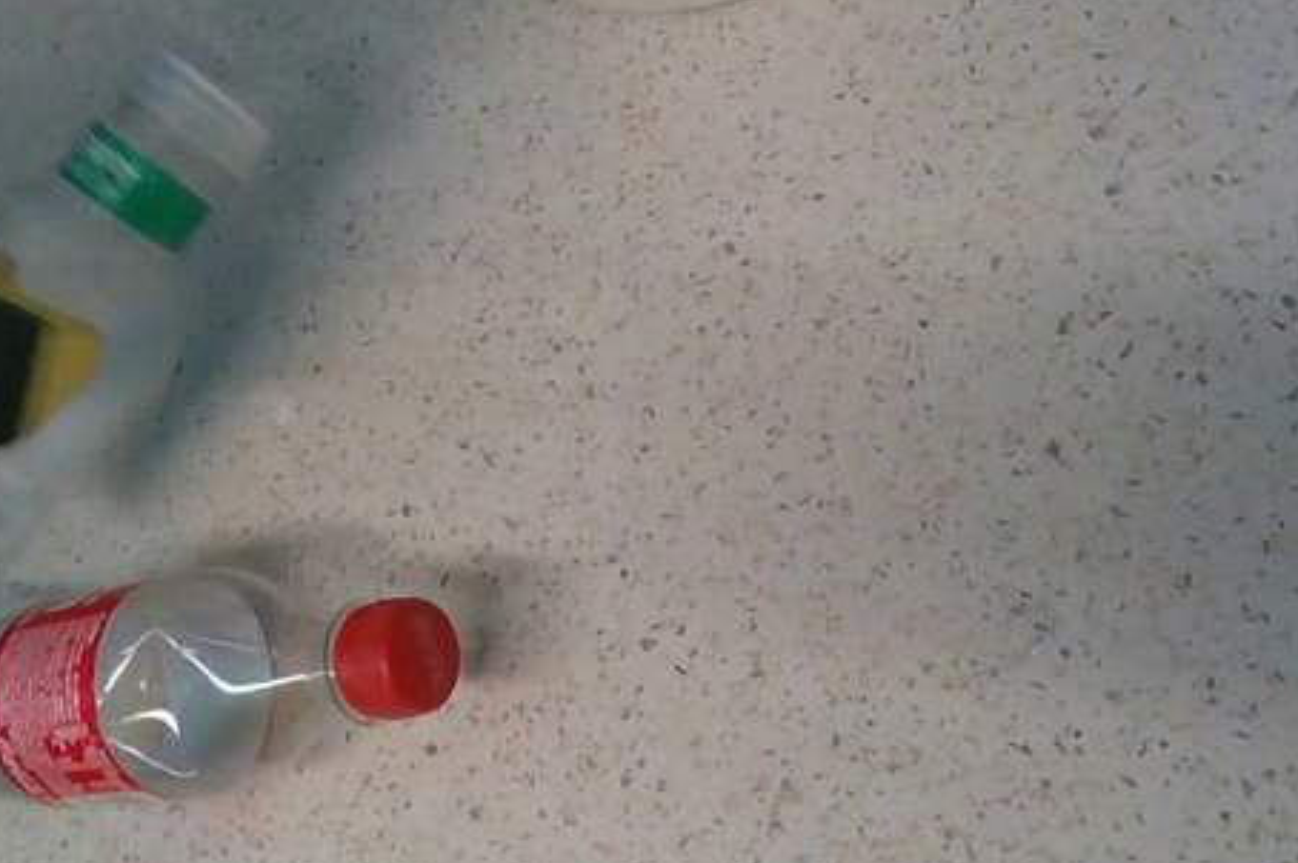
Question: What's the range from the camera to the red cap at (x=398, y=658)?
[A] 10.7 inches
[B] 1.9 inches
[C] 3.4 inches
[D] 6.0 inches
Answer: [A] 10.7 inches

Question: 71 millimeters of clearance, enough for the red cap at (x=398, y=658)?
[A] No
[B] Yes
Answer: [B] Yes

